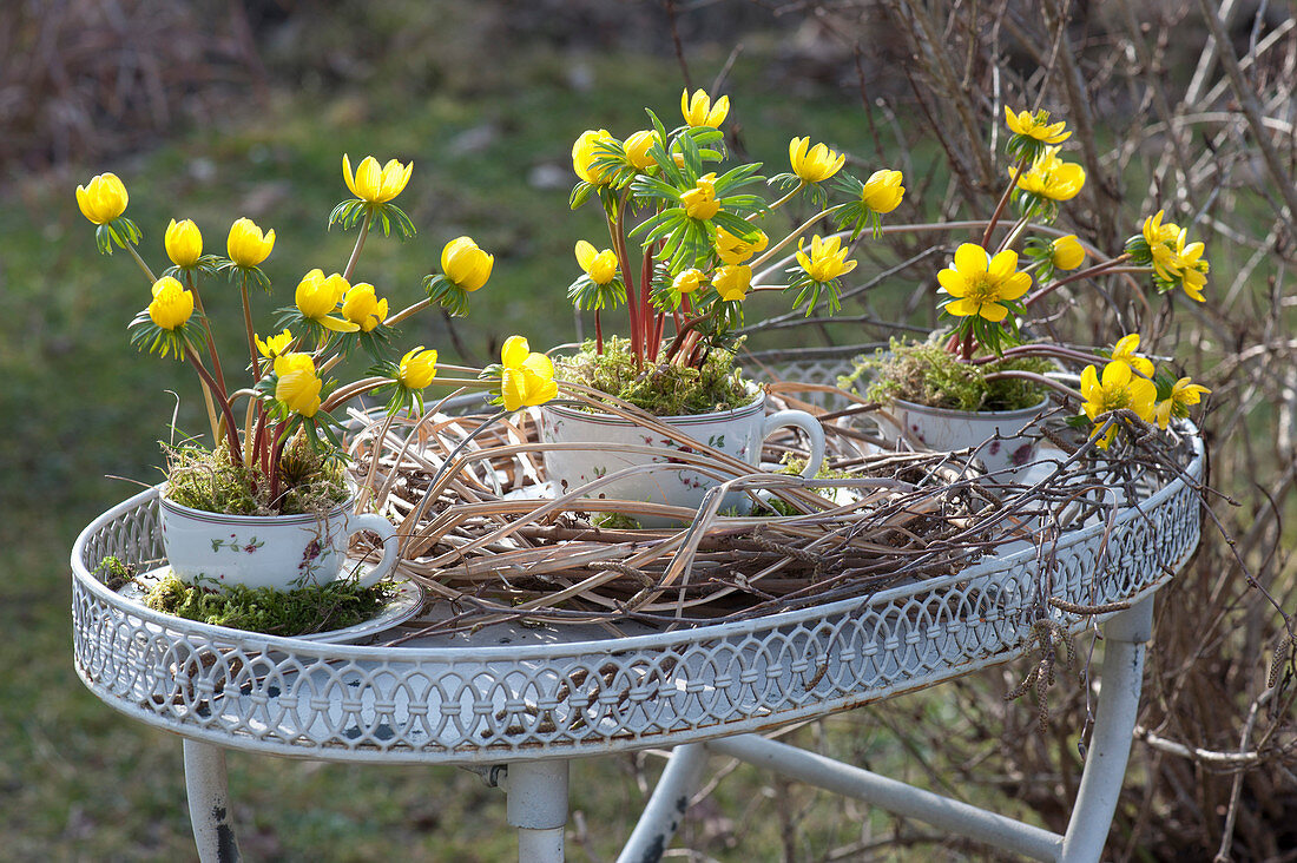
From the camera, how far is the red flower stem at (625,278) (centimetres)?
Around 100.4 cm.
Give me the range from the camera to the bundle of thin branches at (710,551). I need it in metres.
About 0.959 m.
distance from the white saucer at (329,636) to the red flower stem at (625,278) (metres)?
About 0.245 m.
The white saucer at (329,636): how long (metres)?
Somewhere around 0.148 m.
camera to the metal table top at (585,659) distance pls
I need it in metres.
Its depth is about 0.898 m.
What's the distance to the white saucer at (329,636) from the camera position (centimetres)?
Approximately 90.4 cm.
